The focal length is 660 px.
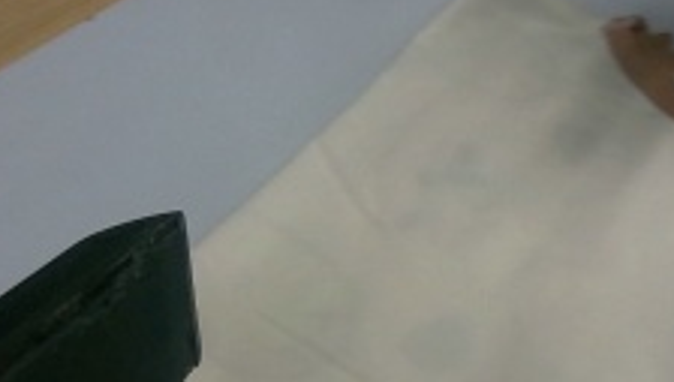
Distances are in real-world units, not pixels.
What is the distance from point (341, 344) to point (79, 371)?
153 mm

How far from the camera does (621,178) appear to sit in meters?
0.254

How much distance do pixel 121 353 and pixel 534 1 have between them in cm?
30.9

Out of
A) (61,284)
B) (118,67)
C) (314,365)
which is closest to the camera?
(61,284)

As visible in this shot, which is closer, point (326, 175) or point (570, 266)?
point (570, 266)

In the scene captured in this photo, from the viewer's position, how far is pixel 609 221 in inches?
9.49

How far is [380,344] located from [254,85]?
0.442ft

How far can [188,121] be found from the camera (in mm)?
283

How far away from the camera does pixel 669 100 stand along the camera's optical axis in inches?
11.11

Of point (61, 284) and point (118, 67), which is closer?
point (61, 284)

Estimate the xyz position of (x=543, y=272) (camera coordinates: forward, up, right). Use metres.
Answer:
(0.228, -0.030, 0.075)

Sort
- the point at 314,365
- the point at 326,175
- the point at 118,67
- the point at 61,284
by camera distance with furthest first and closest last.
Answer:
the point at 118,67 → the point at 326,175 → the point at 314,365 → the point at 61,284

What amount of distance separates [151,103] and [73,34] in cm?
6.4

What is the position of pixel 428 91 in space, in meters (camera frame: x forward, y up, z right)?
(0.290, 0.044, 0.041)

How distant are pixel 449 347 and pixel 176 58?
0.593ft

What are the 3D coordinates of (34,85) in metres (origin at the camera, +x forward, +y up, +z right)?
(0.302, 0.044, -0.124)

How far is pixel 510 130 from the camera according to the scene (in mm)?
274

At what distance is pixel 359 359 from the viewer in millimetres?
212

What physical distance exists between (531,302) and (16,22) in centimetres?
29.4

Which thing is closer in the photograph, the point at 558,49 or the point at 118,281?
the point at 118,281

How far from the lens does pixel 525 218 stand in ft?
0.801

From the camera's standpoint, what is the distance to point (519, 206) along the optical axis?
0.248 metres

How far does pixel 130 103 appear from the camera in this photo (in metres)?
0.291
